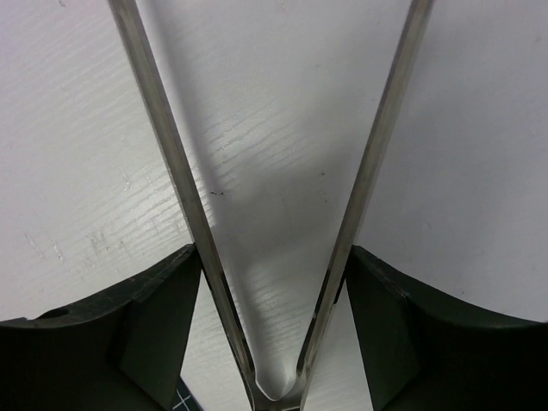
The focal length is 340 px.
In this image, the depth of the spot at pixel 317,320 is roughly 16 centimetres.
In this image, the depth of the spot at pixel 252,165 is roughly 15 centimetres.
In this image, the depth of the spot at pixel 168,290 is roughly 11 centimetres.
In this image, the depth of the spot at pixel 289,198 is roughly 15 centimetres.
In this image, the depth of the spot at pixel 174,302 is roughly 11 centimetres.
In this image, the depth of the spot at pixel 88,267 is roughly 17 centimetres.
